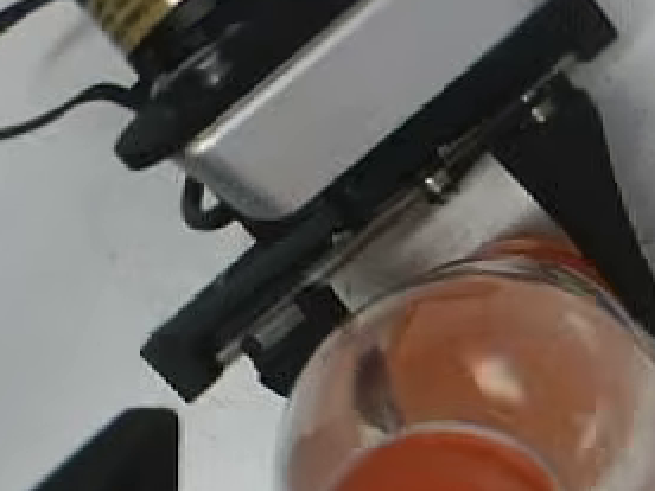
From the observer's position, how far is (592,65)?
33.0 cm

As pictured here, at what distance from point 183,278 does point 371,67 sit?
180mm

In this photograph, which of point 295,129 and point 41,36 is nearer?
point 295,129

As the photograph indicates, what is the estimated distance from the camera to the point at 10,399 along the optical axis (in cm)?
39.0

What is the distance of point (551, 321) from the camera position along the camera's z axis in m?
0.156

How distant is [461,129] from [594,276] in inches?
2.11

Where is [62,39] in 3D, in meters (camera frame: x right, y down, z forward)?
(-0.081, -0.064, 0.378)

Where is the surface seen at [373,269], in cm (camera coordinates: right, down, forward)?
(1.4, 0.7, 35.0)

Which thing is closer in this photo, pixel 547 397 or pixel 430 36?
pixel 547 397

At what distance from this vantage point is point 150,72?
10.81 inches

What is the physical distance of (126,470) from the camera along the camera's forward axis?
10.5 cm

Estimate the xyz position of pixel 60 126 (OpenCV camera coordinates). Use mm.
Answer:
(-82, -37, 379)

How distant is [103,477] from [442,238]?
24.8cm

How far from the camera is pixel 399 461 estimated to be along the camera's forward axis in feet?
0.356

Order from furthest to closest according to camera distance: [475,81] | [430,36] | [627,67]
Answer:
[627,67] → [475,81] → [430,36]

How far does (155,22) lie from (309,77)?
0.250 ft

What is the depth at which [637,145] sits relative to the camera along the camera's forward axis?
1.073 feet

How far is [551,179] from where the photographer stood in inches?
11.22

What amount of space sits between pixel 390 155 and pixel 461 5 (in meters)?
0.063

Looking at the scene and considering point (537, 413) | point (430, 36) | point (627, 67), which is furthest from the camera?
point (627, 67)

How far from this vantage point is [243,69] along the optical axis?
20.5cm

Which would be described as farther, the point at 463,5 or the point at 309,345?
the point at 309,345
